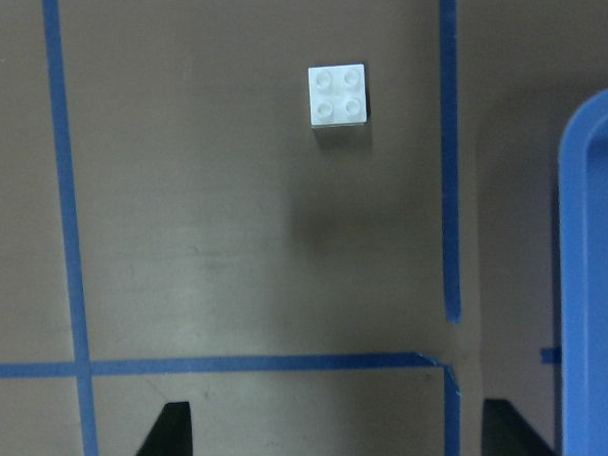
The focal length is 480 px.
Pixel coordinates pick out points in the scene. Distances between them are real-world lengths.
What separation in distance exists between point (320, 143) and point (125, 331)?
0.177m

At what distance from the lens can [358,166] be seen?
0.297m

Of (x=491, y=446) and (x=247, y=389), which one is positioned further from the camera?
(x=247, y=389)

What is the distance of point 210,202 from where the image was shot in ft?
0.991

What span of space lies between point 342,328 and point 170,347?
11.4 centimetres

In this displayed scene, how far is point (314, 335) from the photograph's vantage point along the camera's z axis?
1.011 feet

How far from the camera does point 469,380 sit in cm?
30.6

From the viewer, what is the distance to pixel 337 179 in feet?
0.978

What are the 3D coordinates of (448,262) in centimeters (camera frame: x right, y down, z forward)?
(9.1, 2.2, 29.9)

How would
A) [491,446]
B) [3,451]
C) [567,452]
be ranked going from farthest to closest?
[3,451]
[567,452]
[491,446]

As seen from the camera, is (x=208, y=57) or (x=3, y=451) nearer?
(x=208, y=57)

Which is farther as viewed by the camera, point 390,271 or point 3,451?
point 3,451

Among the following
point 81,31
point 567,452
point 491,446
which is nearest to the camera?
point 491,446

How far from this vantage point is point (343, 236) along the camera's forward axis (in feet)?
0.988

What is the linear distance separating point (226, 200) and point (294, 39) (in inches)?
4.22

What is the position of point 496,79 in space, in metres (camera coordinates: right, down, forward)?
(0.116, -0.089, 0.287)

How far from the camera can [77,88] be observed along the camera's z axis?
0.298 meters

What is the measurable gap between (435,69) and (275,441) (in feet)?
0.851

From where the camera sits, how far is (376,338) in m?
0.307

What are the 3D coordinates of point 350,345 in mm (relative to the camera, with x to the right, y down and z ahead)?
(30, 77, 308)

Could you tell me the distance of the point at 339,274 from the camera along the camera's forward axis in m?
0.303

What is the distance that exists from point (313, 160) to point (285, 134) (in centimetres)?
2.3

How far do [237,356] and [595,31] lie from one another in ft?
0.972
